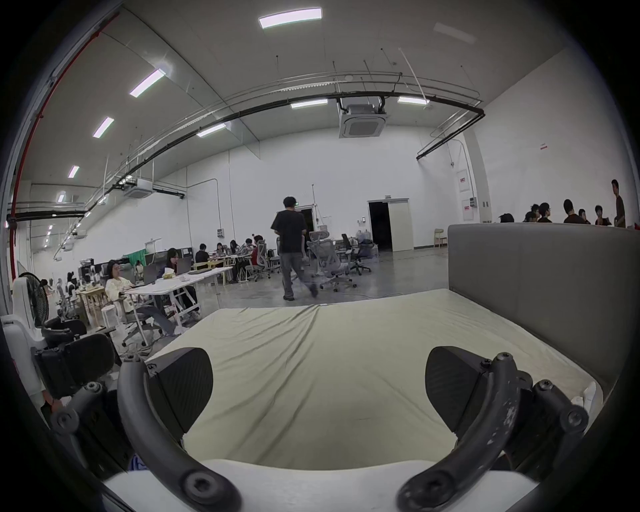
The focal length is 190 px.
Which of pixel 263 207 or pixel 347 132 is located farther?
pixel 263 207

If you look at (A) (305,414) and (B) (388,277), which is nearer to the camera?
(A) (305,414)

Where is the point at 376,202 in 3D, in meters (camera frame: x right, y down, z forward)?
(1.983, -1.895, 6.268)

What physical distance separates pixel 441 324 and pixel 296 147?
728.4cm

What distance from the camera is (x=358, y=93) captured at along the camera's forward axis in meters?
2.849

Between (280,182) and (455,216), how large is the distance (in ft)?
21.978

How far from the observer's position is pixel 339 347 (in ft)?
2.688

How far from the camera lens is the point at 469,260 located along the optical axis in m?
1.113

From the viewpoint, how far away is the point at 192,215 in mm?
6525

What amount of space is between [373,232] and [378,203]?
105.5 cm

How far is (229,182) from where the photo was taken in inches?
256.53

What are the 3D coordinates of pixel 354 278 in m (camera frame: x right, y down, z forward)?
(0.701, 0.454, 3.796)

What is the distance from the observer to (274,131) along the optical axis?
227.79 inches

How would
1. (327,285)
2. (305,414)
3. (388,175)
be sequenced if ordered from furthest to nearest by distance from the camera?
(388,175) → (327,285) → (305,414)

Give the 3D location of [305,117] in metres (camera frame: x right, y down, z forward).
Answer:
(-0.489, -4.596, 5.169)

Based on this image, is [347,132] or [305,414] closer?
[305,414]

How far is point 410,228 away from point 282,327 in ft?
20.760

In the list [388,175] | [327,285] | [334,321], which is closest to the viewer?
[334,321]

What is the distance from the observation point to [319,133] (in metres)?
6.190

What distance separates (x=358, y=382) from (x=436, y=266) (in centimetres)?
414.9

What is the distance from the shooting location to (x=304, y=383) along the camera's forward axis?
1.975ft

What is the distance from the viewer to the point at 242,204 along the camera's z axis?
670.5 centimetres

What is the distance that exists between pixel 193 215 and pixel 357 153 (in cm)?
681.5
